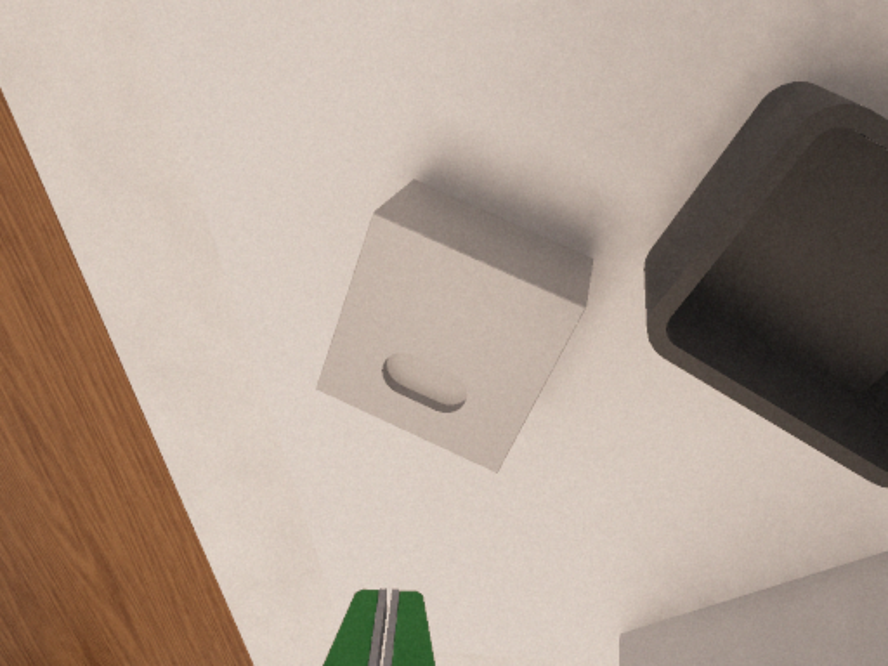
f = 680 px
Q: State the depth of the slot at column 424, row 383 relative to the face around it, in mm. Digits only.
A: 6
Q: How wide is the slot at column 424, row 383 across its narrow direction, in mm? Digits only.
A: 19
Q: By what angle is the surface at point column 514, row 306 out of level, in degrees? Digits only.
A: 0
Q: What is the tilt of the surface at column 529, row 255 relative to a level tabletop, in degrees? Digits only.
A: 90
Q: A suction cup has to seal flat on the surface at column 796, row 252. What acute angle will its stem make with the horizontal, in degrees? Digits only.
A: 90
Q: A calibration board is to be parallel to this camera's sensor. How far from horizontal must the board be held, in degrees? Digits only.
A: 29
